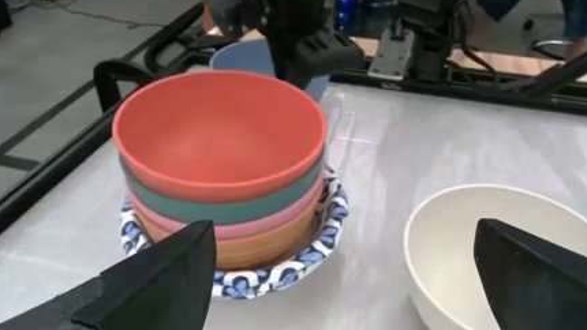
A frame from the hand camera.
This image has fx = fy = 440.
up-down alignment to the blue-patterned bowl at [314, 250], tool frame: 0.12 metres down.
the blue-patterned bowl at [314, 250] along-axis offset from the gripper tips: 0.20 metres.
